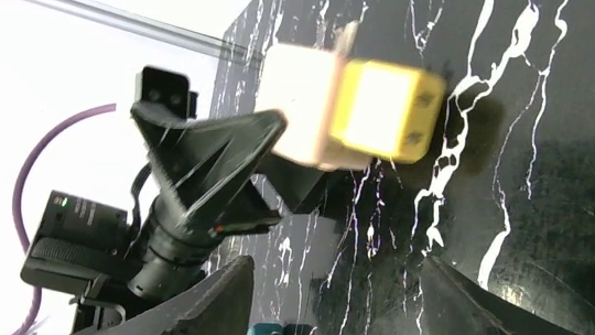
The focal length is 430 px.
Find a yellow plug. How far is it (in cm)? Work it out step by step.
Location: (387, 104)
Endpoints: (337, 97), (435, 122)
Span in the image = √((435 - 337)² + (122 - 97)²) = 101 px
Real span ≈ 5.0 cm
Depth = focal length · real span / span in the image = 430 · 5.0 / 101 = 21.3 cm
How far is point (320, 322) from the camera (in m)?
0.296
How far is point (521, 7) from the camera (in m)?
0.178
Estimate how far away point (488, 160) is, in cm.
18.2
